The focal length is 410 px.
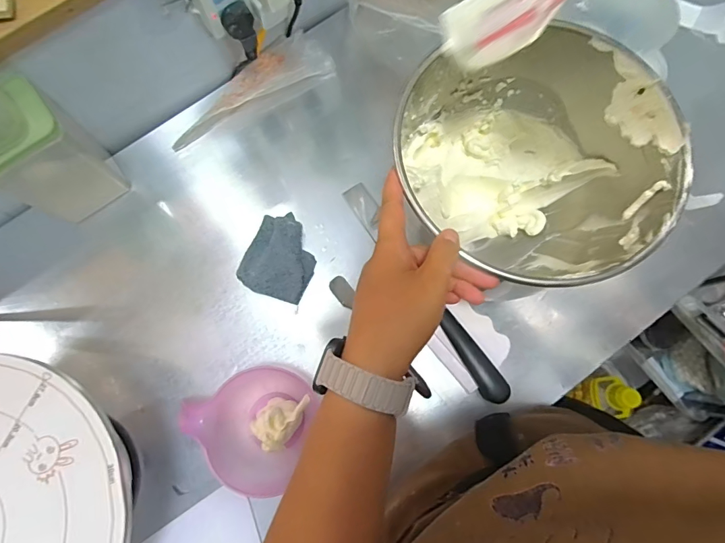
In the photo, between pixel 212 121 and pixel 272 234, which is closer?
pixel 272 234

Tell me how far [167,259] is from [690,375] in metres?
1.152

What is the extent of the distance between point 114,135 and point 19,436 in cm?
38.1

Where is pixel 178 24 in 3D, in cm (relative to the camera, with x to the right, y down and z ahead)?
(-21.5, -28.7, 46.7)

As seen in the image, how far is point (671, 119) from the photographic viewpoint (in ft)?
1.134

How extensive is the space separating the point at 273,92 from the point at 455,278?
402 mm

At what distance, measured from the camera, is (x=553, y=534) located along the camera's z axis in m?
0.218

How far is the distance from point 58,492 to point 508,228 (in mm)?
531

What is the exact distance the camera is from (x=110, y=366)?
19.16 inches

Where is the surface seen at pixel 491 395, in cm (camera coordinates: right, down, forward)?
(14.7, 14.3, 48.3)

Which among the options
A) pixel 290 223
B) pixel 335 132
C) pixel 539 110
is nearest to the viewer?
pixel 539 110

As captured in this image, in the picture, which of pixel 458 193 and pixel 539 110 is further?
pixel 458 193

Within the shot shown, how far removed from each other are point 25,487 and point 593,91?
61.6 cm

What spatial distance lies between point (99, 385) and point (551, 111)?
59.9cm

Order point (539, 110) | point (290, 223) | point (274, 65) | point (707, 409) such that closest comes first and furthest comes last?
1. point (539, 110)
2. point (290, 223)
3. point (274, 65)
4. point (707, 409)

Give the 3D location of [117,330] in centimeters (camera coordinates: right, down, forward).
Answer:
(-31.1, 7.5, 50.3)

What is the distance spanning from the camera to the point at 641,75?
353 mm

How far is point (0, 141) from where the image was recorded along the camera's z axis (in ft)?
1.217

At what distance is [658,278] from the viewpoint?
1.004 m

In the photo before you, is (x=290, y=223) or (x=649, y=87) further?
(x=290, y=223)

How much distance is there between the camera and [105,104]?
1.593ft

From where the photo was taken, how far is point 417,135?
18.42 inches

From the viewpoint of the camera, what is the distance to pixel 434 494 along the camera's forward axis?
0.379 meters
